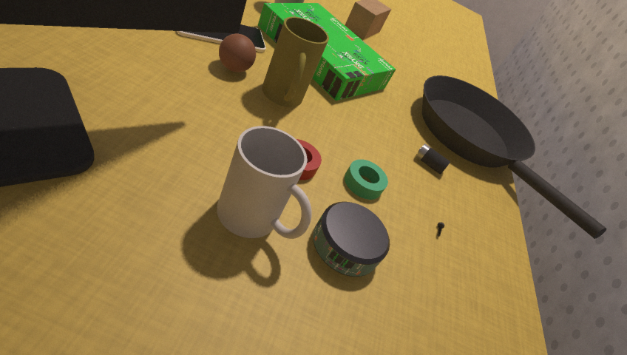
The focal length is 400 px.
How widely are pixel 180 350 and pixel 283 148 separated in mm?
212

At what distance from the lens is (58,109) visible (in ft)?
1.435

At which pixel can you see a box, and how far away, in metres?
[367,18], 0.878 metres

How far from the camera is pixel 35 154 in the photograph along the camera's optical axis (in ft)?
1.277

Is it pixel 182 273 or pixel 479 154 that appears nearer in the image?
pixel 182 273

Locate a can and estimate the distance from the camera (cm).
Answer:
[350, 239], 43.2 cm

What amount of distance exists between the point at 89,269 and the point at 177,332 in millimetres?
95

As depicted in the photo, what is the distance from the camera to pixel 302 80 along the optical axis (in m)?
0.587

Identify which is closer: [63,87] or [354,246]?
[354,246]

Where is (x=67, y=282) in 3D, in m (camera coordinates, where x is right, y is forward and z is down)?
(-0.206, 0.332, 0.088)

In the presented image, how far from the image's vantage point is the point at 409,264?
48.8 cm

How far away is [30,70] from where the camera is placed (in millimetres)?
461

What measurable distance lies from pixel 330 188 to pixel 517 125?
0.493 meters

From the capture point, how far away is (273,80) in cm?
59.4

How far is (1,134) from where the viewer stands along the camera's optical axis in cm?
39.1

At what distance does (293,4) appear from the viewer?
778 mm

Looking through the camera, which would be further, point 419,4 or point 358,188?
point 419,4

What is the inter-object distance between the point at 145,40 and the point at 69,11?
24.8cm

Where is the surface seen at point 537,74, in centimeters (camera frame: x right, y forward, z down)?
(69.1, 122.0, -31.7)

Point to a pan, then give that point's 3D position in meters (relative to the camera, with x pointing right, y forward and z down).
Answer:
[491, 135], at (0.361, 0.804, -0.085)
